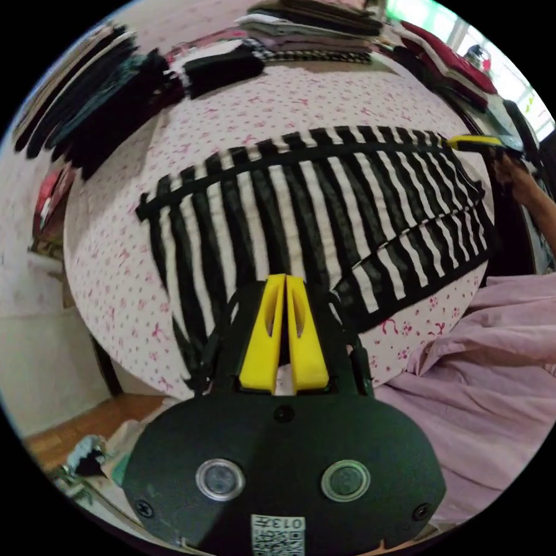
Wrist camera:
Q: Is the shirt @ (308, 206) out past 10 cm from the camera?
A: yes
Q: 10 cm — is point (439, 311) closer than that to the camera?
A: no
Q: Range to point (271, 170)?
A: roughly 22.7 cm
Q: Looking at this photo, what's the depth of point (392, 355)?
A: roughly 21.3 cm
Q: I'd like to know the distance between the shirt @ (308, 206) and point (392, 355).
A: roughly 25.0 cm
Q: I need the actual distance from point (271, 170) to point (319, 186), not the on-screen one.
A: roughly 7.4 cm
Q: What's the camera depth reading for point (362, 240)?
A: roughly 21.7 cm
